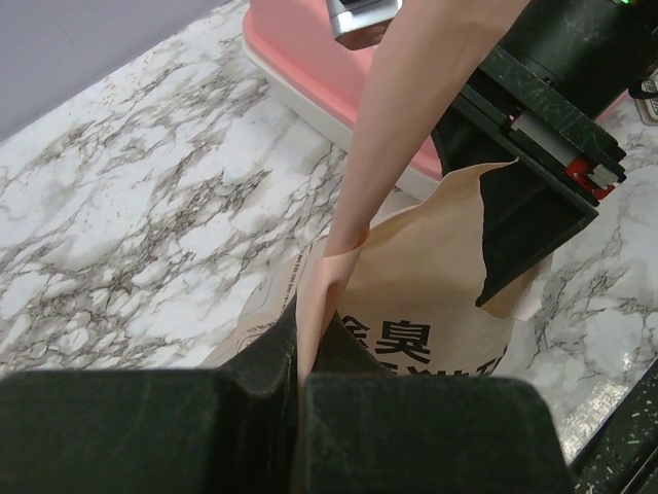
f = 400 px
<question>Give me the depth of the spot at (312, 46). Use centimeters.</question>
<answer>35 cm.</answer>
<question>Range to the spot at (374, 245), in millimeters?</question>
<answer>Maybe 130 mm.</answer>
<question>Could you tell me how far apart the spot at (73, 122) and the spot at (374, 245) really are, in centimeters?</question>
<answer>57 cm or so.</answer>
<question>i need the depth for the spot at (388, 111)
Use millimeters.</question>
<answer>Somewhere near 70 mm.</answer>
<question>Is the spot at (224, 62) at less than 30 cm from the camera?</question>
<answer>No.</answer>
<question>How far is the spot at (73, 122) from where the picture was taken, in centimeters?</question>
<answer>It's 54 cm away.</answer>
